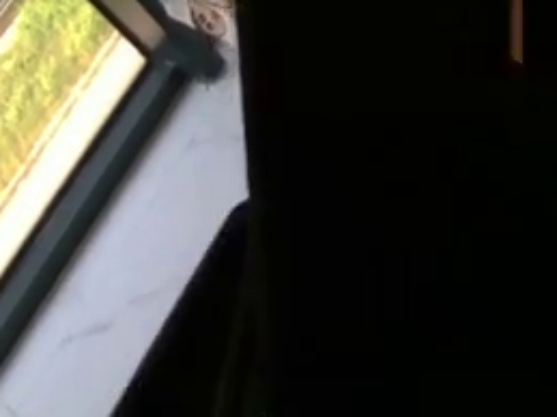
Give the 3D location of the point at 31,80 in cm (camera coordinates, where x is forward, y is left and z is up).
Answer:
(443.1, 147.5, 77.1)

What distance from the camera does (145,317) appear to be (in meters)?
1.184

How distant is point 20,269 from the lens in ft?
4.323

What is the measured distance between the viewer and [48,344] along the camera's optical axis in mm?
1240

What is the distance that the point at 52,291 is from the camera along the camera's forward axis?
4.254 ft

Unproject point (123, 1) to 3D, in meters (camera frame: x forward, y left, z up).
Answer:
(1.275, 0.266, 0.364)

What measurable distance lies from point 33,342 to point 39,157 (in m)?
3.370

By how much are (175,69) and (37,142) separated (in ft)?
10.757

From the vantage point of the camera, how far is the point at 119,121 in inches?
54.02

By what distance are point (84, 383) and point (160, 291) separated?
18.9 centimetres

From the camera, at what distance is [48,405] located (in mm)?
1180

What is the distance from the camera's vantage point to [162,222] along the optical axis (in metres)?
1.260

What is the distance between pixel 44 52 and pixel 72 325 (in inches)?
141.33

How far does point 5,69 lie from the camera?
172.21 inches

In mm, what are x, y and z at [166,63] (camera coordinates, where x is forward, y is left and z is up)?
(1377, 208, 276)

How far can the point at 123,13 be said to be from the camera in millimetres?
1302
